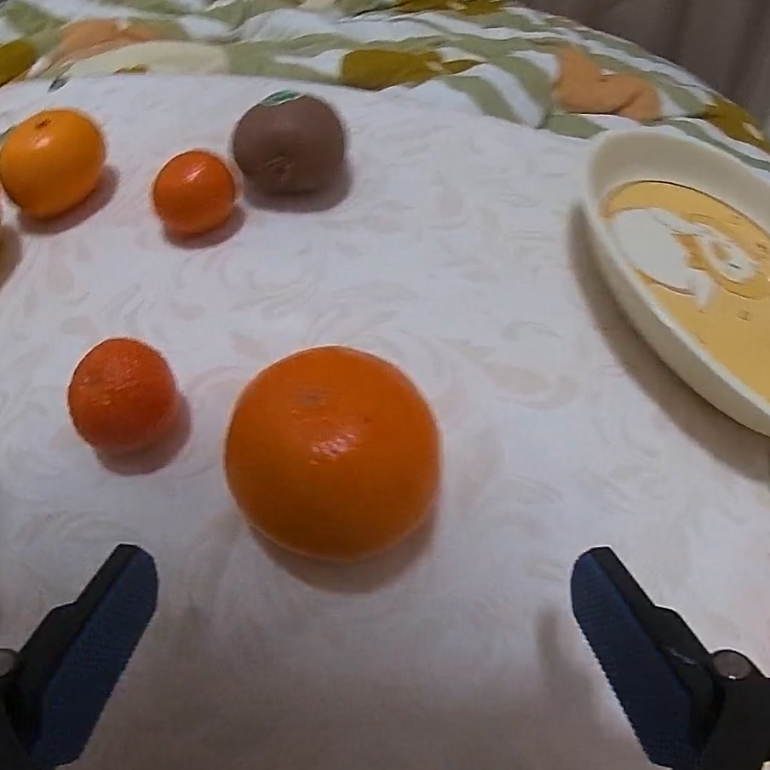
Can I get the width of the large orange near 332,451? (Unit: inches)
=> approx. 2.1 inches
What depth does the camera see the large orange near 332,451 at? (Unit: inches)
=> approx. 4.6 inches
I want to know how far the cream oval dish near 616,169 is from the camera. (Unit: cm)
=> approx. 22.8 centimetres
